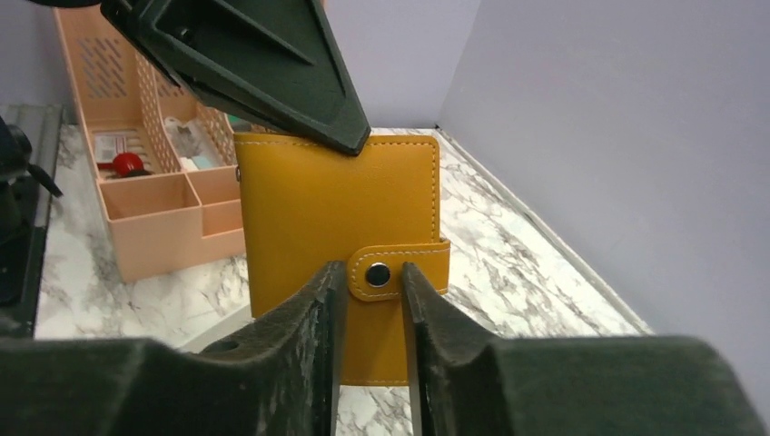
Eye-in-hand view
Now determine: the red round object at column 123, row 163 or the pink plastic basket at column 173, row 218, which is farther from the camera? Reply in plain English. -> Comparing the pink plastic basket at column 173, row 218 and the red round object at column 123, row 163, the more distant object is the red round object.
